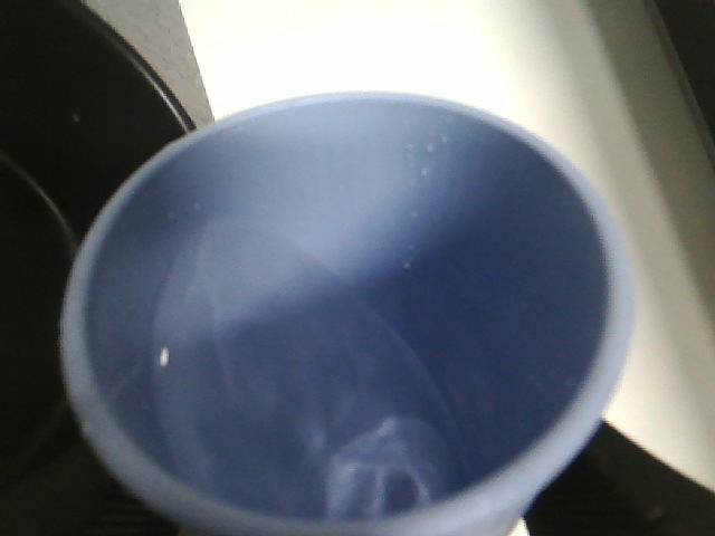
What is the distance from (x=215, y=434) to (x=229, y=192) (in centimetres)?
4.7

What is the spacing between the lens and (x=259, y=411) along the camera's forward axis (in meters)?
0.092

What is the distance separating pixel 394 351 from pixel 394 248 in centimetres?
3.0

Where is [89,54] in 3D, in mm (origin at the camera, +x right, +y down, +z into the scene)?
(-99, -73, 201)

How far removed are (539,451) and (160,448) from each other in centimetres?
5.8

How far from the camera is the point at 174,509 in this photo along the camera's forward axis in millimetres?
65

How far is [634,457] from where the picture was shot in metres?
0.070

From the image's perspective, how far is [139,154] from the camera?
218 millimetres

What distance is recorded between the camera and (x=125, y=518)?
6.3 centimetres

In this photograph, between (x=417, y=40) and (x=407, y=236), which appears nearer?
(x=407, y=236)

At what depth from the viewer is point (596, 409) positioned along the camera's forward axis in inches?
2.82

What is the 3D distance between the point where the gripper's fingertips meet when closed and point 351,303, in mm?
27

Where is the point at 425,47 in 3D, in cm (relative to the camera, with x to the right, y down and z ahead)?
(4.1, -13.4, 35.3)

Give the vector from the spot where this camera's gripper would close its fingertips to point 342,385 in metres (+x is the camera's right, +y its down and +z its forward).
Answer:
(-0.006, 0.001, 0.023)

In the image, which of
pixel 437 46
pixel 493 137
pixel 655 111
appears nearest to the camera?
pixel 493 137

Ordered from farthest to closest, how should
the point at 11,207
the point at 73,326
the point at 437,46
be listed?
the point at 437,46 > the point at 11,207 > the point at 73,326

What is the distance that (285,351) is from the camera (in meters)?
0.129

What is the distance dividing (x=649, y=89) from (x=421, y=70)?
0.134 metres

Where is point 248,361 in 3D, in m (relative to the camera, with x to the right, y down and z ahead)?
(-0.025, 0.023, 0.120)

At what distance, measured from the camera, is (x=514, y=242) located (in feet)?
0.350

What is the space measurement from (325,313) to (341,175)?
35mm

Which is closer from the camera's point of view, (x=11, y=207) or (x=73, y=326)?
(x=73, y=326)

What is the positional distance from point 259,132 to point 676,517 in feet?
0.280

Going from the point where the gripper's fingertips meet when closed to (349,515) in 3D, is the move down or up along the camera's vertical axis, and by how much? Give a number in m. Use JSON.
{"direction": "down", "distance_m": 0.029}

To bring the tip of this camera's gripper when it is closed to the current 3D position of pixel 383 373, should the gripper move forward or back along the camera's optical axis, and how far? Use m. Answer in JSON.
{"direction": "forward", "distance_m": 0.025}

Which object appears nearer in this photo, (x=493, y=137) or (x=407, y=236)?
(x=493, y=137)

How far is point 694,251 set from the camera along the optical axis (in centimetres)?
28.8
